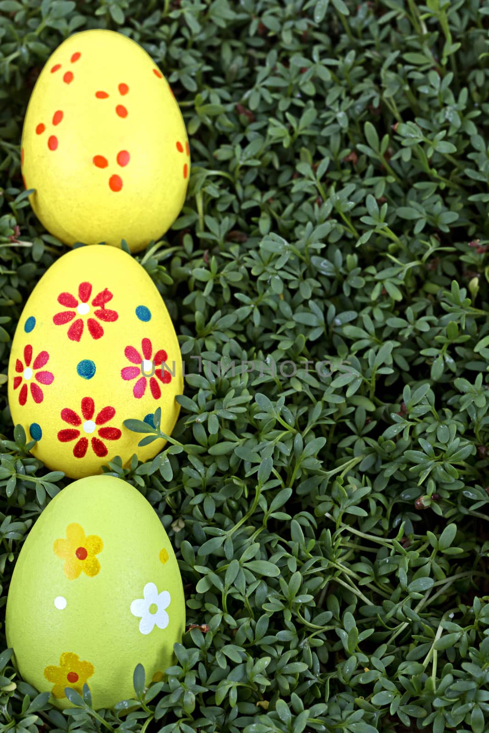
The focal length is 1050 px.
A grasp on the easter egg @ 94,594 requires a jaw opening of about 4.2 cm.
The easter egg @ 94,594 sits 25.0 cm from the camera.
